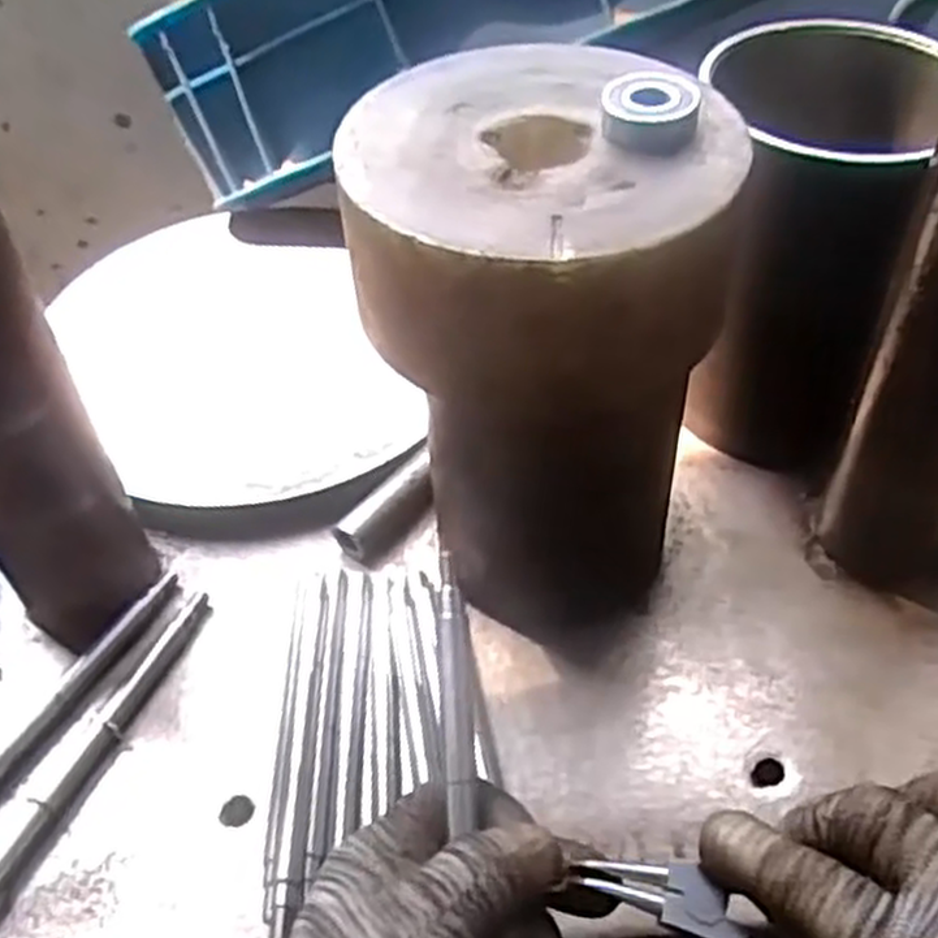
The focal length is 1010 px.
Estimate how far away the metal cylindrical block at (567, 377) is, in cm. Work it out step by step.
Edge pixels: (544, 42), (544, 640)
Physical size ≈ 25.5 cm
Apparent size = 640 − 42 = 598 px
Distance from the camera = focal length × physical size / apparent size = 1010 × 25.5 / 598 = 43.1 cm
